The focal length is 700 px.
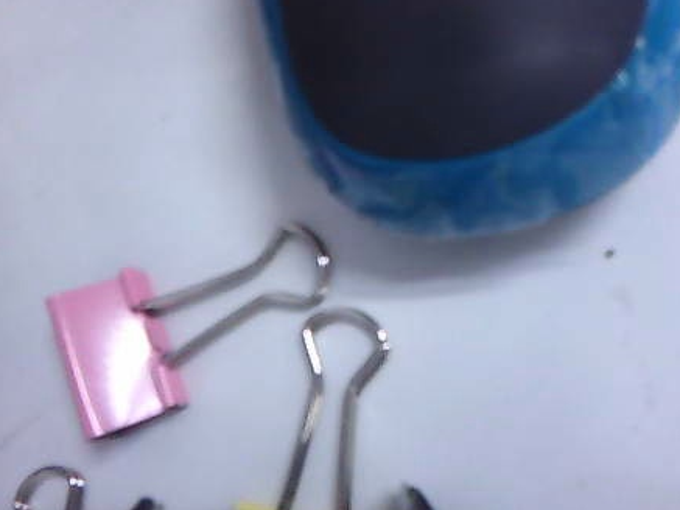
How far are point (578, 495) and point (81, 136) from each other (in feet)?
0.35

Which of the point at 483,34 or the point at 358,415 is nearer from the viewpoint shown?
the point at 483,34

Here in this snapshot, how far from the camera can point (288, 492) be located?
0.11 m

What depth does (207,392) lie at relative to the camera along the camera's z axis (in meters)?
0.12

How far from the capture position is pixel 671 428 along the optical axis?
96 mm

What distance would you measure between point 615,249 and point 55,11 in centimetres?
11.6

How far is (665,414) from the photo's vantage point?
0.10 metres

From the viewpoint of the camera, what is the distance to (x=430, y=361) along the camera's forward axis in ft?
0.36

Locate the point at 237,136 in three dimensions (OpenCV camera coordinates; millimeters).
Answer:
(-18, -21, 125)

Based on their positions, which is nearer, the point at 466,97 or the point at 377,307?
the point at 466,97

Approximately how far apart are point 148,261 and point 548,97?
3.13 inches

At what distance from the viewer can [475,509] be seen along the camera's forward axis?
0.10 meters

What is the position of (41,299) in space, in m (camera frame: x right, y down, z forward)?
(-0.057, 0.008, 0.136)

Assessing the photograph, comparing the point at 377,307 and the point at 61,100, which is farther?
the point at 61,100

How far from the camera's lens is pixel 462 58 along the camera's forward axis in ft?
0.25

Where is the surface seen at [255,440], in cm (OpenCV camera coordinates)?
(-1.4, 3.1, 11.8)

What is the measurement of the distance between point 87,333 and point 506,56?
8.4 cm

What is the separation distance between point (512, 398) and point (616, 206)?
3.2 cm

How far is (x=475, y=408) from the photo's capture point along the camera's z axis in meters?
0.11

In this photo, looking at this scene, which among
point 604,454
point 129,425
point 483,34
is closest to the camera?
point 483,34

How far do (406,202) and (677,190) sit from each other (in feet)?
0.13

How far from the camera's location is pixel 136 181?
0.13 metres

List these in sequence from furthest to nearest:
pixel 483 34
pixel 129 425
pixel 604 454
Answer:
pixel 129 425
pixel 604 454
pixel 483 34
